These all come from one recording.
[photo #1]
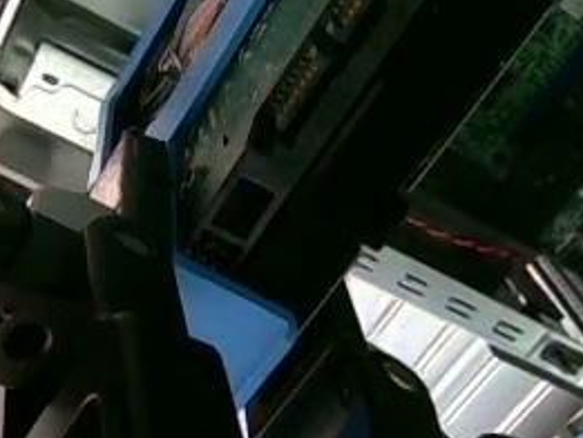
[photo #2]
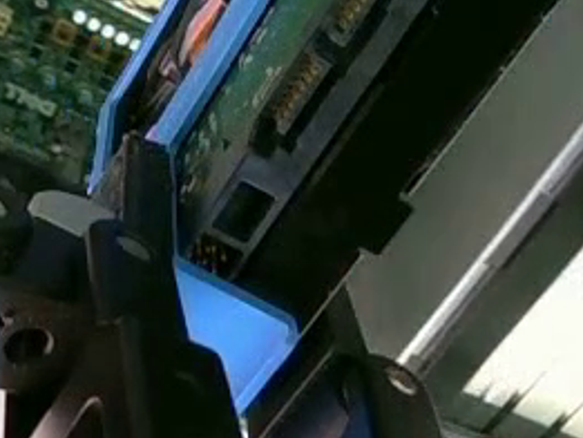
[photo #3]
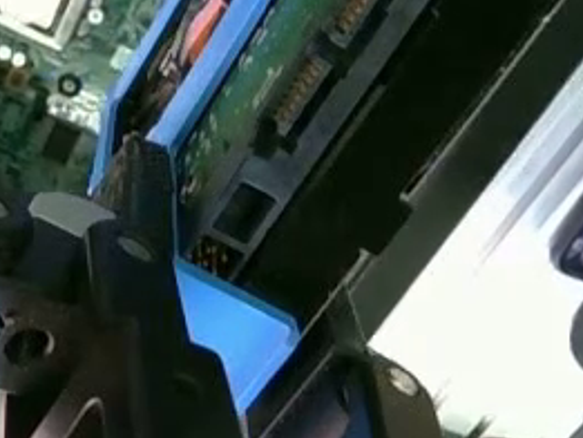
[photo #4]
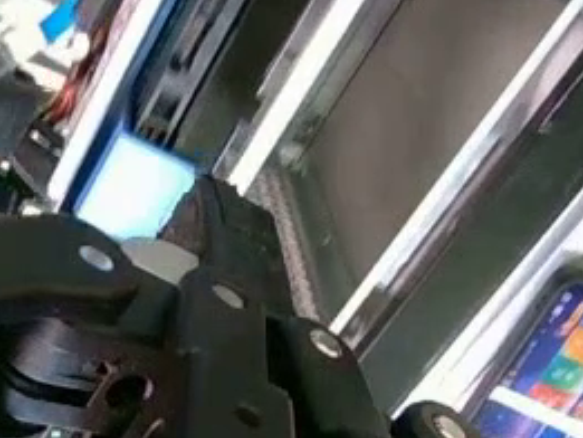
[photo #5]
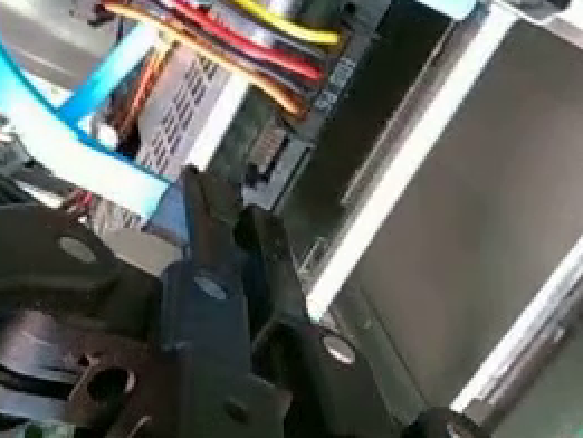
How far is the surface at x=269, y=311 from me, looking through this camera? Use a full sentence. From the viewpoint of this photo, the surface at x=269, y=311 is 0.130 m away.
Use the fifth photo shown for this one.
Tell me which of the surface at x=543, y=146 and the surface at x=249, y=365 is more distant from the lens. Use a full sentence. Of the surface at x=543, y=146 and the surface at x=249, y=365, the more remote from the camera is the surface at x=543, y=146.
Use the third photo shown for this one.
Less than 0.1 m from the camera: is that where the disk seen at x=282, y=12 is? no
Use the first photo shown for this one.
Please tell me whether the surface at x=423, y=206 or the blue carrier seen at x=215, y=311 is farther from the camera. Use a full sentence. Out of the surface at x=423, y=206 and the blue carrier seen at x=215, y=311, the one further from the camera is the surface at x=423, y=206.
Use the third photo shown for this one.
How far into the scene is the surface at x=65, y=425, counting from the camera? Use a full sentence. Relative to the camera, the surface at x=65, y=425 sits at a depth of 0.094 m.
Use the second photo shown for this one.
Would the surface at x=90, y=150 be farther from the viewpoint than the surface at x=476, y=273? yes
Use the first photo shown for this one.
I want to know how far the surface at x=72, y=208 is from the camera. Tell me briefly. The depth at the surface at x=72, y=208 is 0.122 m.
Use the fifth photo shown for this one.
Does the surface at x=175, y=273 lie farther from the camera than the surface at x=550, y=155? no
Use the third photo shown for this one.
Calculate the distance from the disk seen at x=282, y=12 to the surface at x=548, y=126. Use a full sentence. A string stretched from the disk seen at x=282, y=12 to the surface at x=548, y=126 would measure 0.380 m.
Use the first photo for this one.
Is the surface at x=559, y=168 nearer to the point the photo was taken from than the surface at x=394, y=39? no
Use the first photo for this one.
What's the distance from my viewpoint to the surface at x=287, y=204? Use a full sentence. The surface at x=287, y=204 lies at roughly 0.138 m from the camera.
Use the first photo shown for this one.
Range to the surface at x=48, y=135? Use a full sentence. The distance between the lens and the surface at x=48, y=135 is 0.458 m.
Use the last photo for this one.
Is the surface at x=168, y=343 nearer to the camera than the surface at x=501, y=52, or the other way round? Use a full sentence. Measured from the camera, the closer of the surface at x=501, y=52 and the surface at x=168, y=343 is the surface at x=168, y=343.
